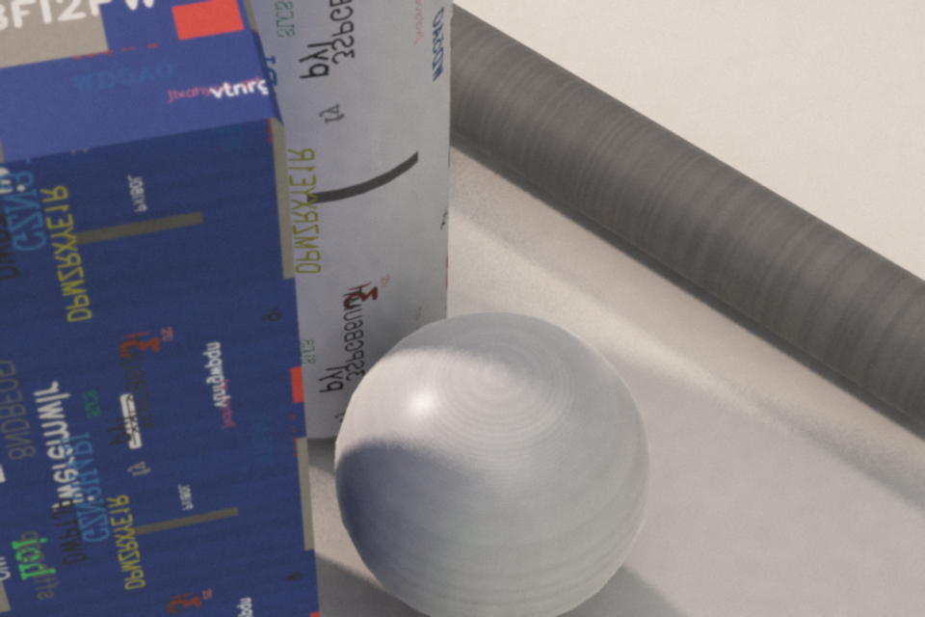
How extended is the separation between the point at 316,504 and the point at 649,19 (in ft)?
0.508

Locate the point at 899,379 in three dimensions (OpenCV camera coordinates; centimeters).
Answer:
(8.4, 1.4, 39.2)

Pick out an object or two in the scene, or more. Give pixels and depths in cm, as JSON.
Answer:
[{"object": "ball", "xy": [492, 468], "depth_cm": 33.5}]

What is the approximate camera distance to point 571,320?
421 mm

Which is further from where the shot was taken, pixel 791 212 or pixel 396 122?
pixel 791 212

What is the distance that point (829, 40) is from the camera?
475 millimetres

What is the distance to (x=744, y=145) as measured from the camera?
1.488 feet

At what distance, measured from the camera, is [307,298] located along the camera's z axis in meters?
0.362

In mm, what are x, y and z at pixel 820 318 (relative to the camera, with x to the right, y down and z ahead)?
(70, 2, 398)

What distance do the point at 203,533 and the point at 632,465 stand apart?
112mm

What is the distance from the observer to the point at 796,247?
0.402 m

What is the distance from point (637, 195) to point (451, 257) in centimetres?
4.3

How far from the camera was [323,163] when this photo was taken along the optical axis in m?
0.335

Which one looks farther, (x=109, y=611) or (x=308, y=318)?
(x=308, y=318)

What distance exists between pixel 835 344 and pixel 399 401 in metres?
0.100

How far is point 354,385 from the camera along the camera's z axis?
385mm

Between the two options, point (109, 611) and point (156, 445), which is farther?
point (109, 611)

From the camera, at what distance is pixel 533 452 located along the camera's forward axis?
33.6 centimetres
